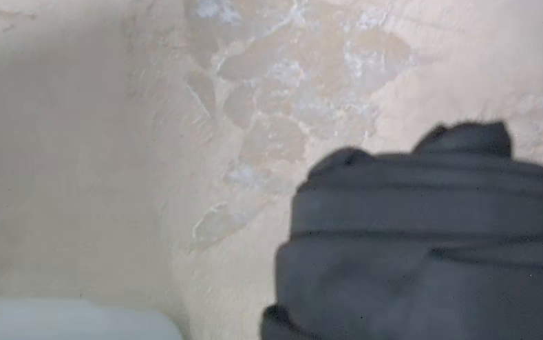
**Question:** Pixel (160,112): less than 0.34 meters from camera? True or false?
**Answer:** true

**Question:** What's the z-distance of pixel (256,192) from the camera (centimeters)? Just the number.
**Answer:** 20.3

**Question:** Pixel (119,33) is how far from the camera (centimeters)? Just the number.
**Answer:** 24.9

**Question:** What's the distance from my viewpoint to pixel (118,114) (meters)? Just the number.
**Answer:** 0.242

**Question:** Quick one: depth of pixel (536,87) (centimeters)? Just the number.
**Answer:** 15.8

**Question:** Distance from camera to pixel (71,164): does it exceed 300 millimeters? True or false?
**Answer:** false

